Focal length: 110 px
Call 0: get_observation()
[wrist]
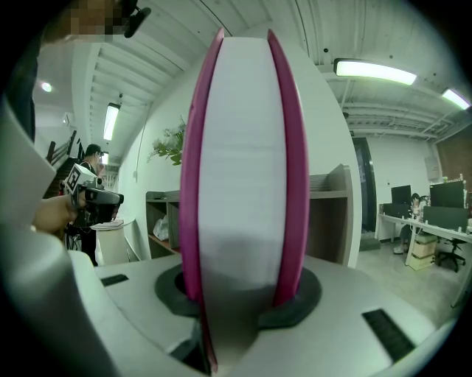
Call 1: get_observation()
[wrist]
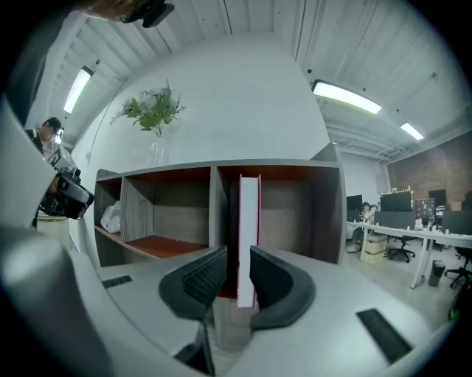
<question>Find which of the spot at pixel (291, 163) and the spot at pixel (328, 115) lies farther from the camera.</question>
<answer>The spot at pixel (328, 115).</answer>
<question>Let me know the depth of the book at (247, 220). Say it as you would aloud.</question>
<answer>One hundred sixty-five millimetres.</answer>
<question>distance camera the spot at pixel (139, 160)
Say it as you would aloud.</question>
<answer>Four hundred twenty-four millimetres.</answer>
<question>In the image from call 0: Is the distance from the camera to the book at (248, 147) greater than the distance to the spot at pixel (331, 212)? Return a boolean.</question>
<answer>False</answer>
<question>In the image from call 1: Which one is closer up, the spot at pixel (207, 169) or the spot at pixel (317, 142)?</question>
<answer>The spot at pixel (207, 169).</answer>
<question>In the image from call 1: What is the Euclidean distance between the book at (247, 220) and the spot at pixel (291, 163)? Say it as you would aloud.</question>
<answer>One hundred twenty-six millimetres.</answer>
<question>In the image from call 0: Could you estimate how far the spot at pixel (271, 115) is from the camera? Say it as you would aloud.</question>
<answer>Fifty-three millimetres.</answer>
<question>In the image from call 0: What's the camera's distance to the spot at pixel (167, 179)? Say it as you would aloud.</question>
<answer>Seven hundred nineteen millimetres.</answer>
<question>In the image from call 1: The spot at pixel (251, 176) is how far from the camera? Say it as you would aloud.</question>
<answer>Two hundred sixty-two millimetres.</answer>
